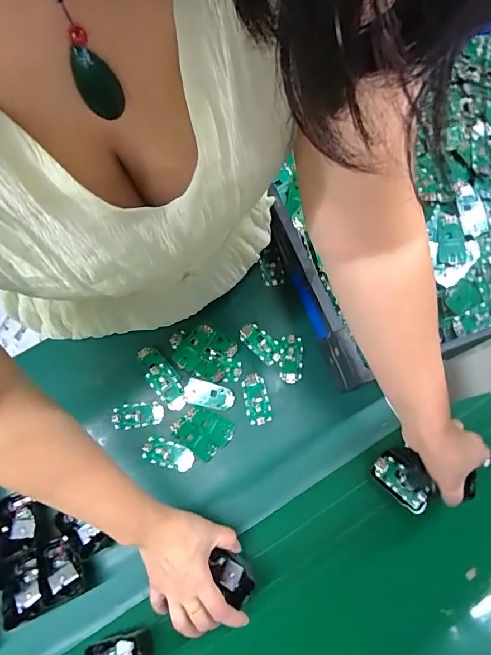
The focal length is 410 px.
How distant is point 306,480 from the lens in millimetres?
485

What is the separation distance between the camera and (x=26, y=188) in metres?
0.178

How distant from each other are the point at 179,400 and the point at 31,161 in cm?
38.4

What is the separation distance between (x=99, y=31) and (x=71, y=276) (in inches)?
5.02

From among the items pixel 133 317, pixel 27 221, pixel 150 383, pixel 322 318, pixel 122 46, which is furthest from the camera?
pixel 150 383

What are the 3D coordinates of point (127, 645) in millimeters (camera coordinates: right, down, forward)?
(-131, 355, 436)

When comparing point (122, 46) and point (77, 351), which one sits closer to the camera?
point (122, 46)

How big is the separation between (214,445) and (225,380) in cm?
8.4

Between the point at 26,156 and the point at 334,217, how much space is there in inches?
7.72

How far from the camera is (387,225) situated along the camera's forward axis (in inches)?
11.09

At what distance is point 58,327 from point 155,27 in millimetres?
388

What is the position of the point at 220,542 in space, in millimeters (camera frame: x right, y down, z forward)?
(-26, 228, 418)

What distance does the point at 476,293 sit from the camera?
51.5cm

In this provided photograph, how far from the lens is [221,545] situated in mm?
420

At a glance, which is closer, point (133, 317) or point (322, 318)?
point (133, 317)

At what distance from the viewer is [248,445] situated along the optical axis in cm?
50.2

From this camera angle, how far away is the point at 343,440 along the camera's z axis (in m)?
0.506

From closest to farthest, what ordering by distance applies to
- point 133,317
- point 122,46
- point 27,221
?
1. point 122,46
2. point 27,221
3. point 133,317

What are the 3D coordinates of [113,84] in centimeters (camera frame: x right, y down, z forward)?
(-5.4, -9.9, 17.2)

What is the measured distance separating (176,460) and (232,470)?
7.1 centimetres

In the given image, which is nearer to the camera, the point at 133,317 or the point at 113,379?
the point at 133,317

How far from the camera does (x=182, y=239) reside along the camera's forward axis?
0.242m

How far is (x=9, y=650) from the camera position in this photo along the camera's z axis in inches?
17.82
